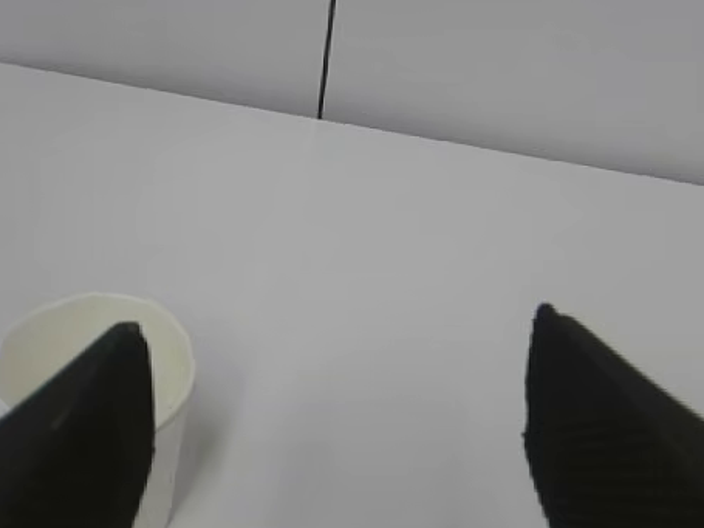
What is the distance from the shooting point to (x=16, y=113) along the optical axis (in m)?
0.544

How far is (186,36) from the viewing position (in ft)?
1.865

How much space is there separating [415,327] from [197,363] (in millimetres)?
122

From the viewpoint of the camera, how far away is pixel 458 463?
1.205ft

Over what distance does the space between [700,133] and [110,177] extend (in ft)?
1.425

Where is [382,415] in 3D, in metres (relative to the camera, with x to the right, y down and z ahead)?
(0.015, 0.075, 0.382)

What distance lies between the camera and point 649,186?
0.582 metres

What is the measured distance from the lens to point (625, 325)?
45.6cm

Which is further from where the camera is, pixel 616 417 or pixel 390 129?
pixel 390 129

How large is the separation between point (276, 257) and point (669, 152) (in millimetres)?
330

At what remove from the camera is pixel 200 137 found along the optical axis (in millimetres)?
553

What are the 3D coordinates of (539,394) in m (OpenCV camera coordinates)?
(0.029, 0.020, 0.120)

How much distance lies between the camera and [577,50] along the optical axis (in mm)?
544

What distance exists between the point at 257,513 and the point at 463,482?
9.5 centimetres

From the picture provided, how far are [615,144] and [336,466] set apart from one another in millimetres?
365

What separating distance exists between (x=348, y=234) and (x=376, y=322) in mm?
79

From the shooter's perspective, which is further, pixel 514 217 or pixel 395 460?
pixel 514 217

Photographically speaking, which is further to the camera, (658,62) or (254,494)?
(658,62)

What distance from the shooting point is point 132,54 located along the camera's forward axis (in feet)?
1.914

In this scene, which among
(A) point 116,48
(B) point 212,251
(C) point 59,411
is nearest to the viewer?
(C) point 59,411

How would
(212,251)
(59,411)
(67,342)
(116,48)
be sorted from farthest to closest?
(116,48), (212,251), (67,342), (59,411)

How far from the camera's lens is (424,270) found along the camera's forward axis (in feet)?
1.547

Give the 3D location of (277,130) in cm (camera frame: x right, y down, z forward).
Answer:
(-5.7, -10.2, 57.4)
